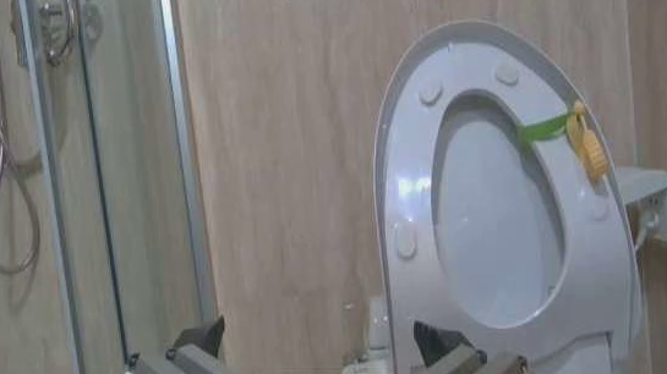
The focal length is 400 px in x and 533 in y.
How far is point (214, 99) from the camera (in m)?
1.022
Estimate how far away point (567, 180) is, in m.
0.633
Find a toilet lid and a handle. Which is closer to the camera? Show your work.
Toilet lid: pixel (506, 249), depth ≈ 69.7 cm
Handle: pixel (58, 54), depth ≈ 61.8 cm
Comparison: 61.8 < 69.7
Answer: handle
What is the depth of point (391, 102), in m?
0.705
